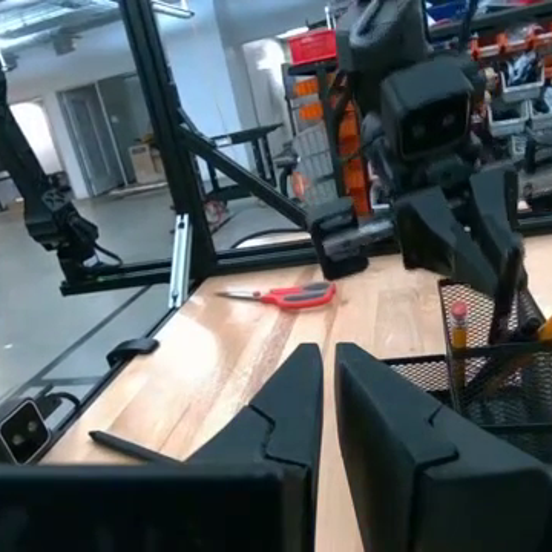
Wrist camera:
Say the move that gets the fingers lined up with the black organizer near column 505, row 399.
=> 114 mm to the right, 101 mm down
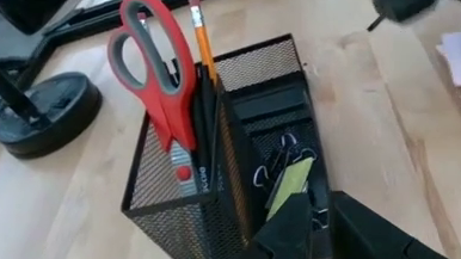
Say the move that gets the fingers lined up with the orange pencil.
=> 64 mm to the left, 45 mm up
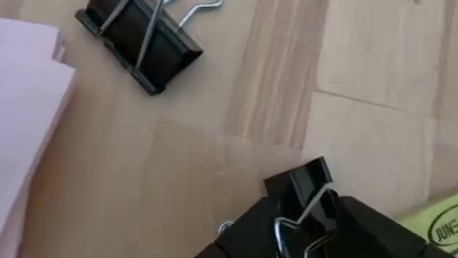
Say the move that gets the fingers lined up with the binder clip near column 126, row 18.
=> 54 mm to the left, 54 mm up
